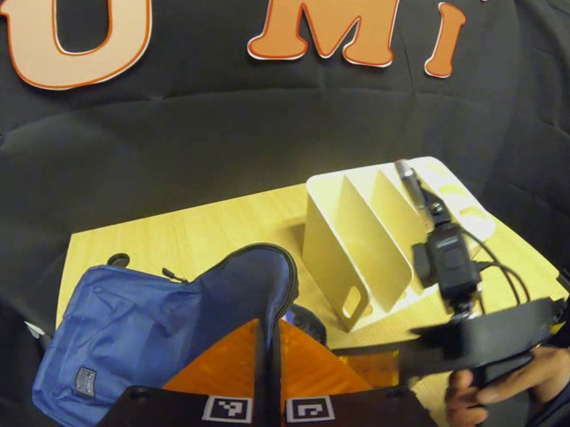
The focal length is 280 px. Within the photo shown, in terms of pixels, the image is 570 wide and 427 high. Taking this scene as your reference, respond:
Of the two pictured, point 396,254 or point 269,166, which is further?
point 269,166

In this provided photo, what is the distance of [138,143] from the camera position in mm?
484

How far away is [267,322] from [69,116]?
534 millimetres

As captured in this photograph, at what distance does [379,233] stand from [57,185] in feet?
2.220

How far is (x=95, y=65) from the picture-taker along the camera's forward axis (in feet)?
1.044

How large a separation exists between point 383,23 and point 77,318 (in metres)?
0.870

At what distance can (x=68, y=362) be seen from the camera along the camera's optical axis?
0.234 meters

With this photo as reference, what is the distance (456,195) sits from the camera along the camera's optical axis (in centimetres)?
49.7

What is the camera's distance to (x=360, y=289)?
378 mm

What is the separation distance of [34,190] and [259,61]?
1.923 feet

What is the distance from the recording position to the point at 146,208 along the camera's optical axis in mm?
625

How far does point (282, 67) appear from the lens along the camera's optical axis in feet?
1.548

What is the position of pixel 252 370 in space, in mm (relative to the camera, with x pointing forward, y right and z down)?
(90, -11, 69)

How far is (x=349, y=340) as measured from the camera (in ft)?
1.407

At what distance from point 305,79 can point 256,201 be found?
1.226 ft

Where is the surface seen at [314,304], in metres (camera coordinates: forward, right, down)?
(0.497, 0.058, 0.197)

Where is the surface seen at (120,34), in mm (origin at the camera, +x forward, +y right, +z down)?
(295, -262, -340)

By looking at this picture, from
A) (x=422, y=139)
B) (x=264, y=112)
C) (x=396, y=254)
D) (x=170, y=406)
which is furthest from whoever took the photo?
(x=422, y=139)

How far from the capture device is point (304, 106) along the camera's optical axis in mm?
568

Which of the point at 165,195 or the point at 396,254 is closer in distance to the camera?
the point at 396,254

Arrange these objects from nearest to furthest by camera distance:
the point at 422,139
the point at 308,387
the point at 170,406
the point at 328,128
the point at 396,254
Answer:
the point at 170,406
the point at 308,387
the point at 396,254
the point at 328,128
the point at 422,139

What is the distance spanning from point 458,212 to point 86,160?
771 millimetres

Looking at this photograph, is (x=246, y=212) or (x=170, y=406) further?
(x=246, y=212)
